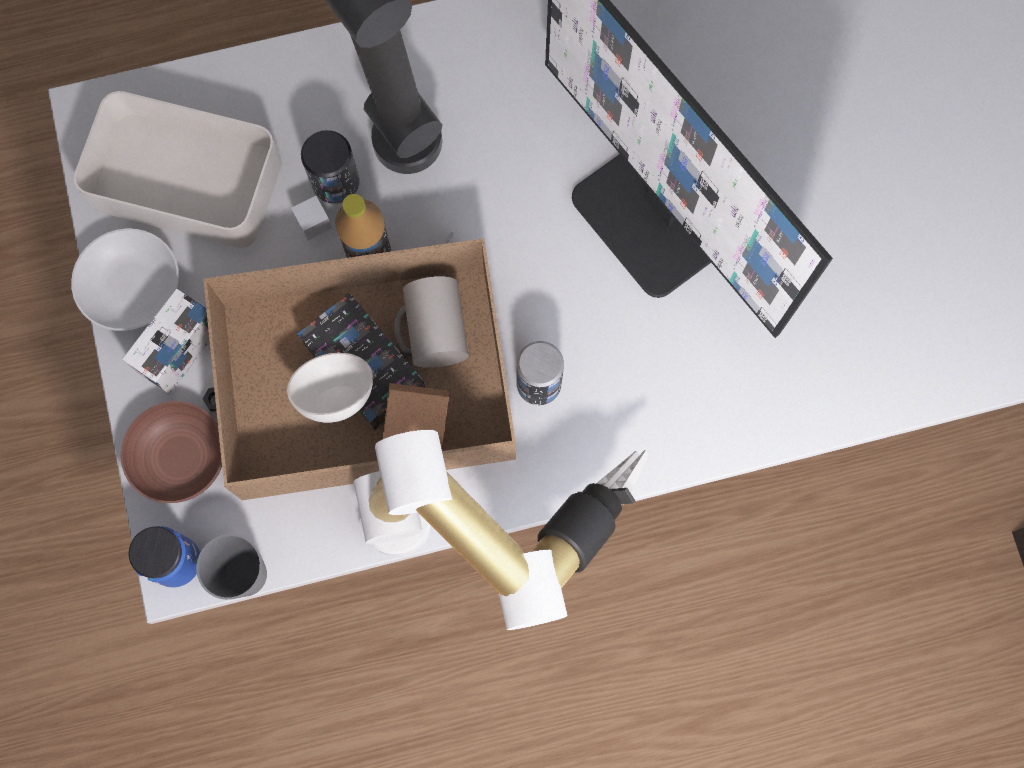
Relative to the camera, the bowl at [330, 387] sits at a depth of one hundred eighty-nine centimetres.
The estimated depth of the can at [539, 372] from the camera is one hundred eighty-three centimetres.
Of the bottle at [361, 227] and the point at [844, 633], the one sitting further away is the point at [844, 633].
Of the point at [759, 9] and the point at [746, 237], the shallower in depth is the point at [746, 237].
